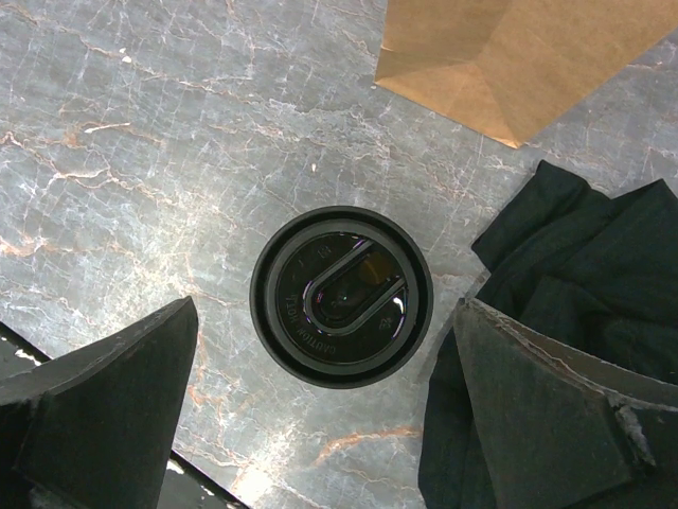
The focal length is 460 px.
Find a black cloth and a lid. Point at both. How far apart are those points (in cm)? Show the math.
Black cloth: at (617, 278), depth ≈ 29.9 cm
Lid: at (342, 278), depth ≈ 21.2 cm
Gap across the image ≈ 18.3 cm
Depth gap = 29.9 - 21.2 = 8.7 cm
Straight-line distance = sqrt(gap across the image^2 + depth gap^2) = sqrt(18.3^2 + 8.7^2) = 20.3 cm
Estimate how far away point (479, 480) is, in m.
0.269
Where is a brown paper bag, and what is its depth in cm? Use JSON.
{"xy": [498, 63], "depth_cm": 25.8}
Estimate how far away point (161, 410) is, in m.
0.118
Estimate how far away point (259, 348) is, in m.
0.330
